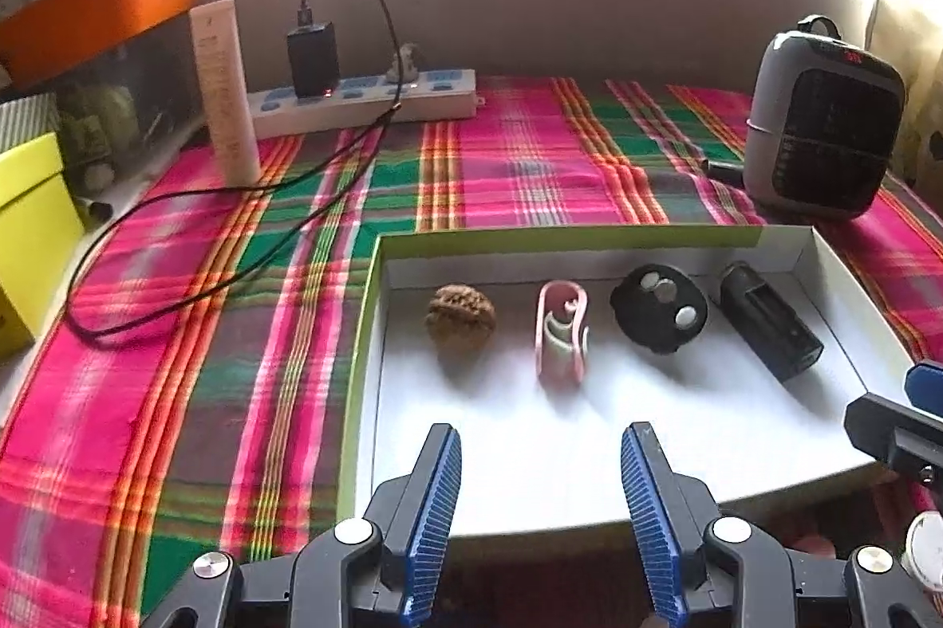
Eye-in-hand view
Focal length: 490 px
Would the camera flash's light be weaker by the time it reached the walnut than at the power strip?
Answer: no
If one sentence says the white tray located at 768,444 is not left of centre and another says the white tray located at 768,444 is not right of centre, which sentence is correct, the second or the first?
Answer: the first
Does the pink clip fall short of being as far from the camera as the power strip?
Answer: yes
If the photo is revealed on screen with an upward wipe, which of the pink clip or the power strip shows up first?
Answer: the pink clip
